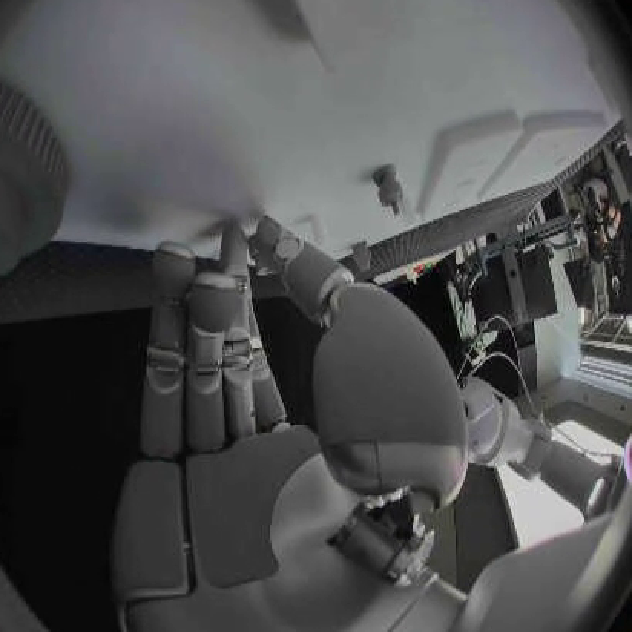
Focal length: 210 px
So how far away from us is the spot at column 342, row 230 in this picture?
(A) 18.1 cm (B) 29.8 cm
(A)
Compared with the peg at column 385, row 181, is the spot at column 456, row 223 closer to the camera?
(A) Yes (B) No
(B)
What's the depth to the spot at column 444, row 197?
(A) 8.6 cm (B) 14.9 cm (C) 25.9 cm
(B)
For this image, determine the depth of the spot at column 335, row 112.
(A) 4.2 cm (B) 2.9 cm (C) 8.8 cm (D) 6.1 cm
(D)
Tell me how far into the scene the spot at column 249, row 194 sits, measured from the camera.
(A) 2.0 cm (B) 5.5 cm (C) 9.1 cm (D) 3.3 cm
(C)
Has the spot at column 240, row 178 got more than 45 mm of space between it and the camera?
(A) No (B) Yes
(B)
